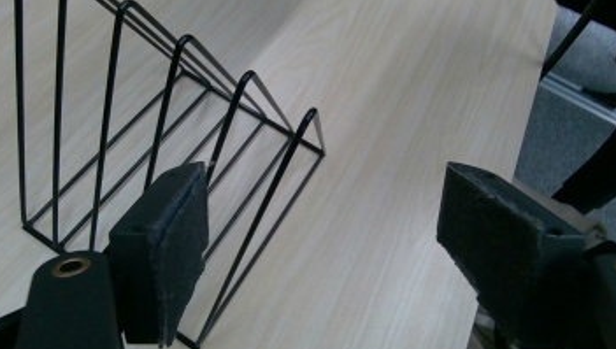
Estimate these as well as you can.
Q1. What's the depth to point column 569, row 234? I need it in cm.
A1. Roughly 6.8 centimetres.

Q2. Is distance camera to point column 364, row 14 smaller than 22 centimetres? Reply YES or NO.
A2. NO.

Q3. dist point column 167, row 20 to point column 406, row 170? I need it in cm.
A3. Roughly 29.1 centimetres.

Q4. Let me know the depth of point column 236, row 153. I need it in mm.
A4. Roughly 337 millimetres.

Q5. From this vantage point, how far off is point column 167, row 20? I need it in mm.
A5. Roughly 392 millimetres.

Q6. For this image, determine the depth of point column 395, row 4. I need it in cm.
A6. Roughly 46.8 centimetres.

